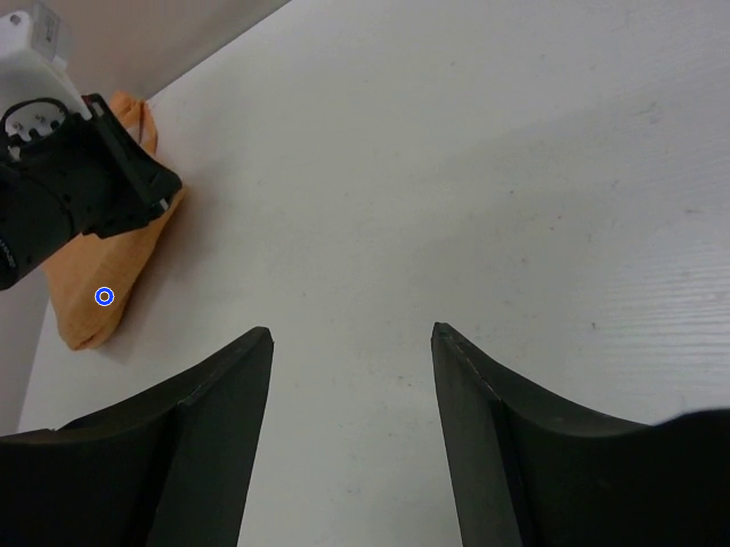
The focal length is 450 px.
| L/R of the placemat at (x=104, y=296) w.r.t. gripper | Left |
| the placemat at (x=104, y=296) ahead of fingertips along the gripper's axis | 0.194 m |
